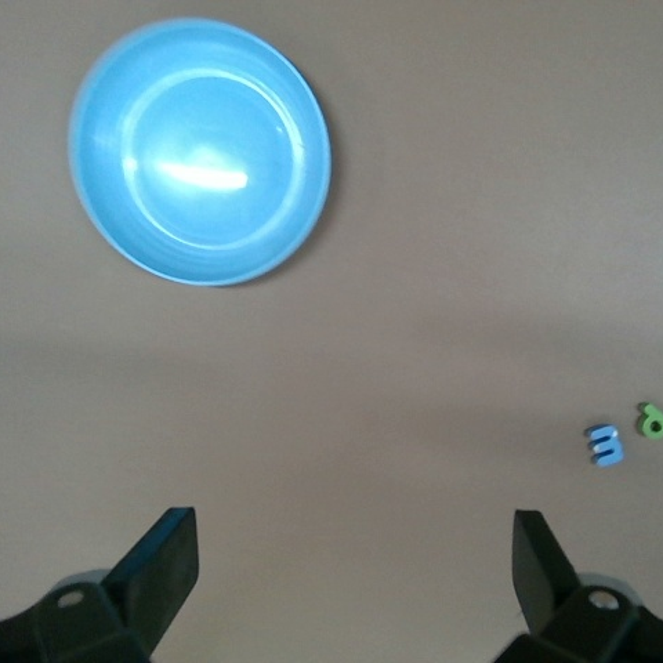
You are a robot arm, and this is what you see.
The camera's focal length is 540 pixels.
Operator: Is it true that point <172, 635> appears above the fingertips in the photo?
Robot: No.
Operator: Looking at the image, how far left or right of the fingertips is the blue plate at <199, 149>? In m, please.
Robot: About 0.145 metres to the left.
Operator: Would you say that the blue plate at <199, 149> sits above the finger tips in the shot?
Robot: Yes.
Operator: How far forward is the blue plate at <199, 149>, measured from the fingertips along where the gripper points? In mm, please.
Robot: That'd be 290 millimetres.
